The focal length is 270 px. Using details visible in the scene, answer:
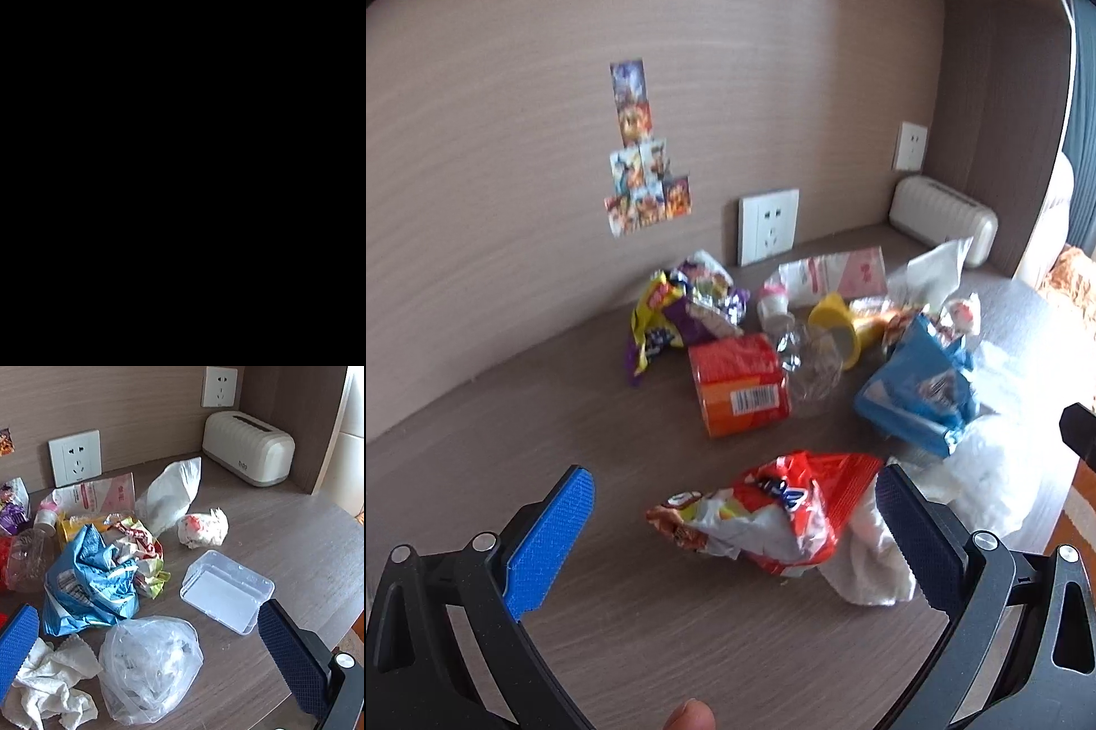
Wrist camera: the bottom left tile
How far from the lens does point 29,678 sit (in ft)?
0.563

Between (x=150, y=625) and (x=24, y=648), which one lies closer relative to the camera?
(x=24, y=648)

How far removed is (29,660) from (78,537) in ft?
0.375

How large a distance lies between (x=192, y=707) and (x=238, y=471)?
398 mm

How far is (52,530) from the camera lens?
31.7cm

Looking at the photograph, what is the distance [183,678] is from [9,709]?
0.491ft

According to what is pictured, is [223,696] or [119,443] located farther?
[119,443]

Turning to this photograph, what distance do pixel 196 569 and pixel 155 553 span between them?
5.8 centimetres

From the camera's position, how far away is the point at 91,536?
0.220 metres

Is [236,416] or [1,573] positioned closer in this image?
[1,573]

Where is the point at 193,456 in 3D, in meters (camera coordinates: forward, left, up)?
(0.533, -0.027, 0.185)

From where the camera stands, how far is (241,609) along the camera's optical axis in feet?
0.925

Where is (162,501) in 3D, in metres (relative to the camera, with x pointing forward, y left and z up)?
(0.310, 0.023, 0.053)

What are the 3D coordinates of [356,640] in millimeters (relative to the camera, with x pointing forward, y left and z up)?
(648, -524, -279)

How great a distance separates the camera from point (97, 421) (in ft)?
1.265

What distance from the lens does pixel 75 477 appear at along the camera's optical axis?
41.7cm

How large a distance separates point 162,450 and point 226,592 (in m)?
0.325

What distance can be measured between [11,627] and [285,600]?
0.284m

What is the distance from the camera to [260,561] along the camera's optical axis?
33.8cm

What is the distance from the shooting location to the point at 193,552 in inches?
13.25

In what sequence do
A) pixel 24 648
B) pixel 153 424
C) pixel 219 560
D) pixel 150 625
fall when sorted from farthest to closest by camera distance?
1. pixel 153 424
2. pixel 219 560
3. pixel 150 625
4. pixel 24 648

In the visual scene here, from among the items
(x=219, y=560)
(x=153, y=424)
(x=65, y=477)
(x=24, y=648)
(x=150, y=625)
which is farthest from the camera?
(x=153, y=424)

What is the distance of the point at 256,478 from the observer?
1.484ft
